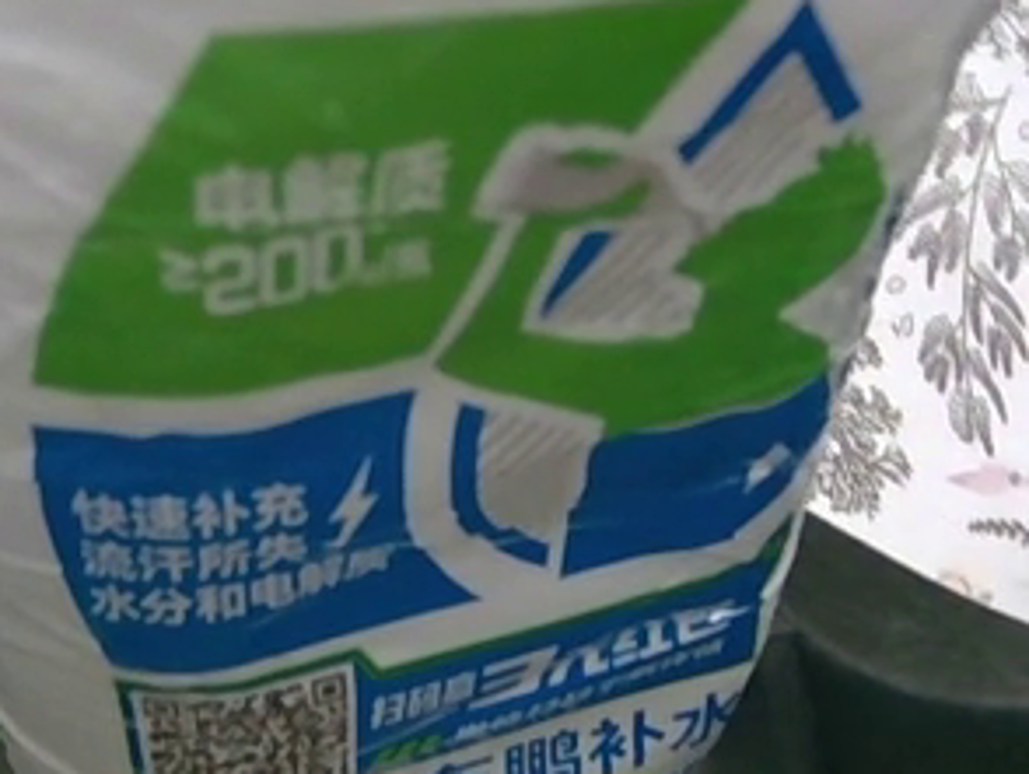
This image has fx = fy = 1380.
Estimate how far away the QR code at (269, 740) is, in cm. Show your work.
Real size ≈ 1.0 cm
Endpoints: (142, 756), (350, 731)
Size in the image = √((350 − 142)² + (756 − 731)²) = 209 px
Depth = focal length × real size ÷ size in the image = 1380 × 1.0 ÷ 209 = 6.6 cm
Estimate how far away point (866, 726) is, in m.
0.066
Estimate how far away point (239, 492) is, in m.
0.055
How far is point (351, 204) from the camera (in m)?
0.046
